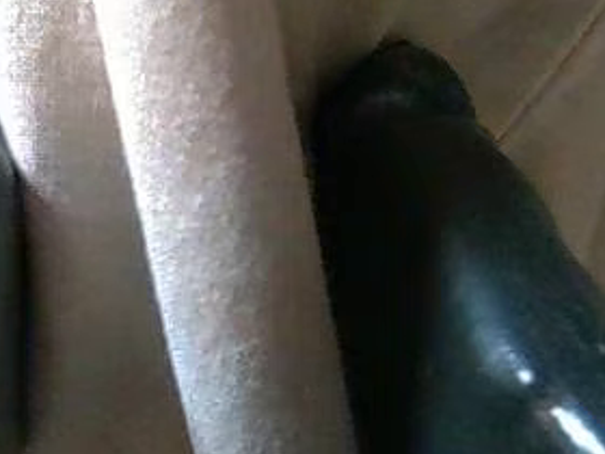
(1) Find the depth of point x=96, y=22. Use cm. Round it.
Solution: 6 cm.
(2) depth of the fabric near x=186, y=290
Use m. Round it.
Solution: 0.06 m.
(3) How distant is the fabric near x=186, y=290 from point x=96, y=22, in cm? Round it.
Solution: 2 cm.
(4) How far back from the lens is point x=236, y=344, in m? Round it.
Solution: 0.06 m.
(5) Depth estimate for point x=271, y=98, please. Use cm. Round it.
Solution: 6 cm.
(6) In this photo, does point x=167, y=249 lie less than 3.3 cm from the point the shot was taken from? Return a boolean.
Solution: False
